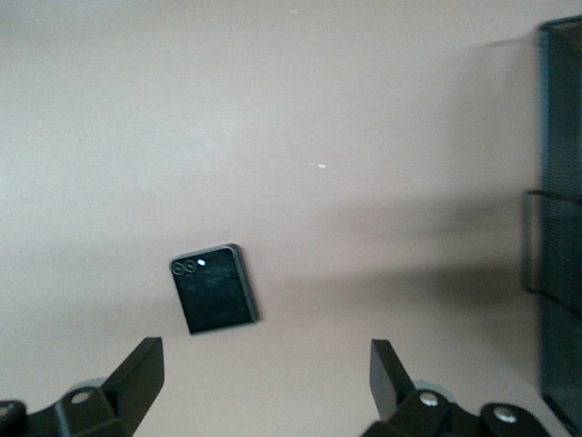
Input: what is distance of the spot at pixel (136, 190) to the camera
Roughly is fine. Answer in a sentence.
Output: The distance from the camera to the spot at pixel (136, 190) is 36 cm.
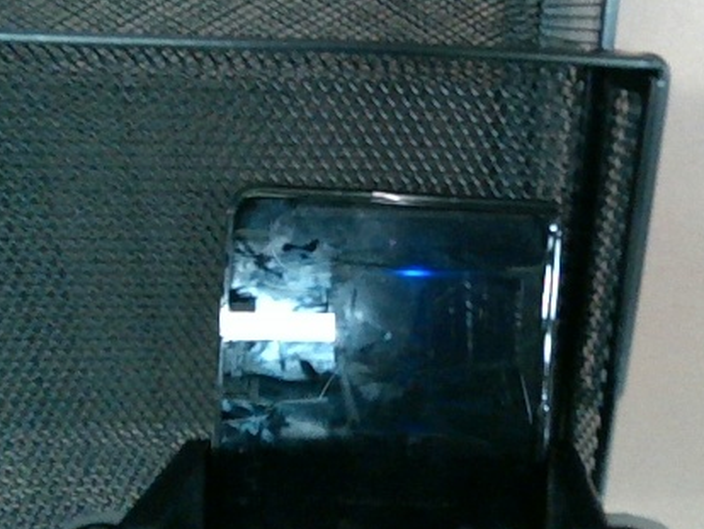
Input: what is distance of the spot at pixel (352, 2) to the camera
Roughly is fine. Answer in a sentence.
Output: The distance from the camera to the spot at pixel (352, 2) is 25 cm.
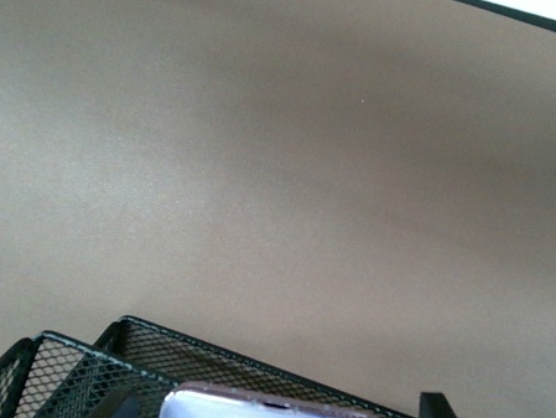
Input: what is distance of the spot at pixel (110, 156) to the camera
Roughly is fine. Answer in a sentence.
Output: The distance from the camera to the spot at pixel (110, 156) is 26 cm.
